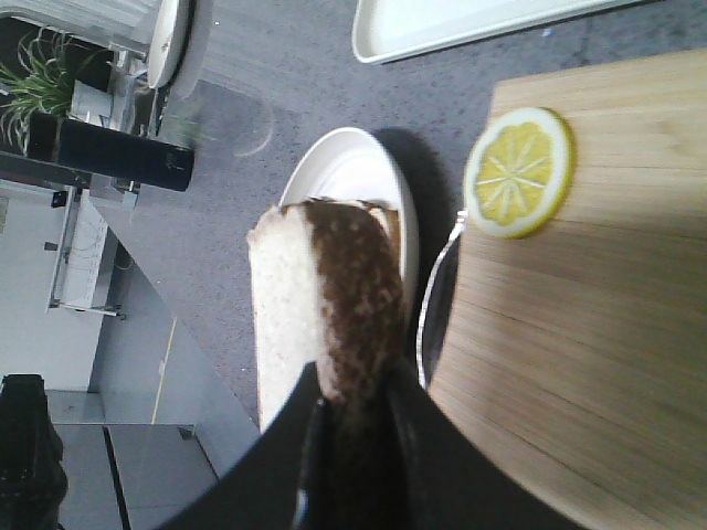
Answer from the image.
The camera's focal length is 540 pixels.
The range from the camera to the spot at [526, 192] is 239 mm.
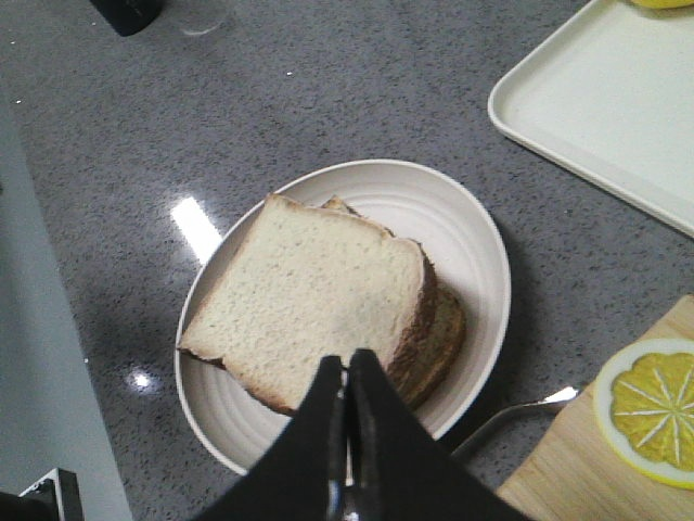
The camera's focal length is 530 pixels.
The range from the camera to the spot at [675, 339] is 224 mm.
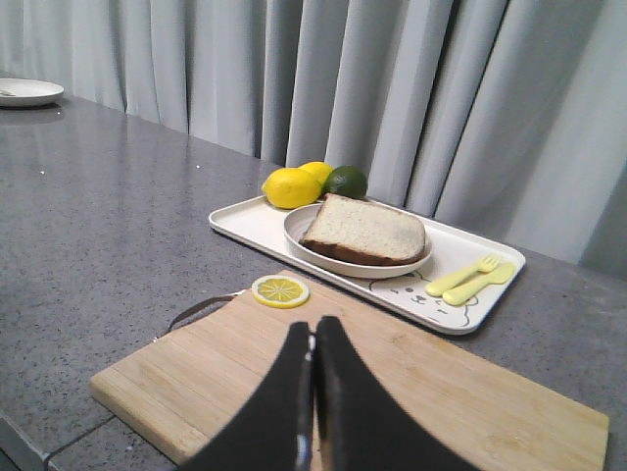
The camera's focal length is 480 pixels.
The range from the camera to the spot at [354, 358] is 92 mm.
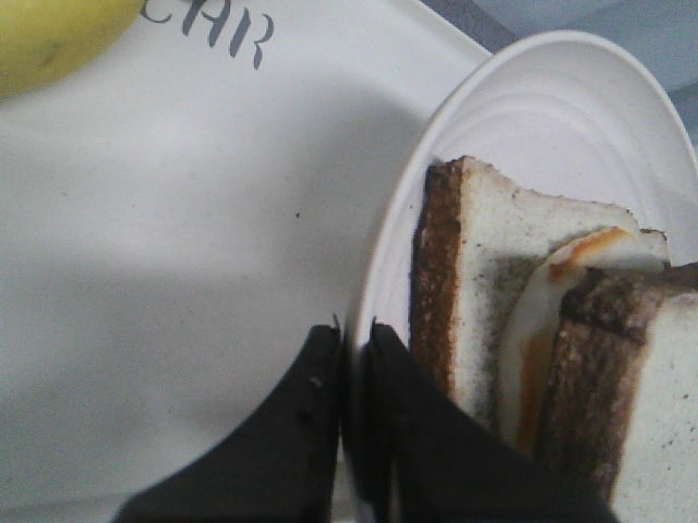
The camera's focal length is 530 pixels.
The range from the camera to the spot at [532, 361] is 142 mm.
